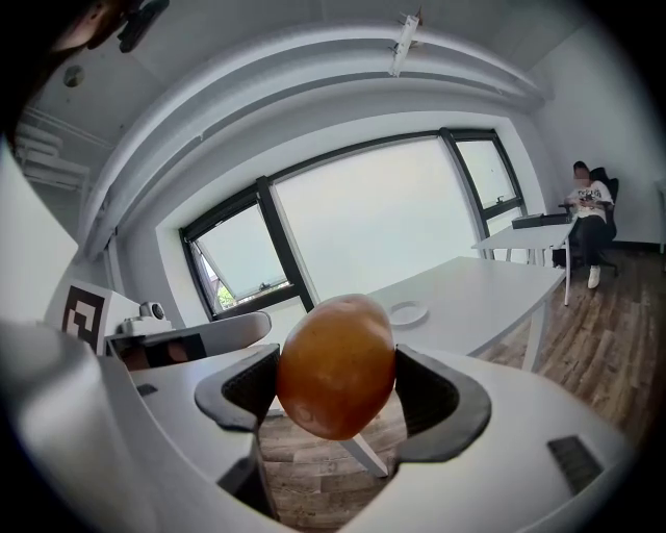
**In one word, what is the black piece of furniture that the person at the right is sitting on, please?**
Chair

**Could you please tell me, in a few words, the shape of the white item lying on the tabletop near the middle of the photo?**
Round, like a ring

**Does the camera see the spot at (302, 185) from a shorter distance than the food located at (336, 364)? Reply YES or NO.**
NO

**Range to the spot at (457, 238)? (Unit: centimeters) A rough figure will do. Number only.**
114

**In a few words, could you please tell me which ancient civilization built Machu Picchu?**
The Inca

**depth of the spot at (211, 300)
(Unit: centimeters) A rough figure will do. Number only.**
114

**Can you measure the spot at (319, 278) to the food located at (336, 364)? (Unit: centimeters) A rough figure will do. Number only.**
109

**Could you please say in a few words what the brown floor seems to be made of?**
Wooden planks

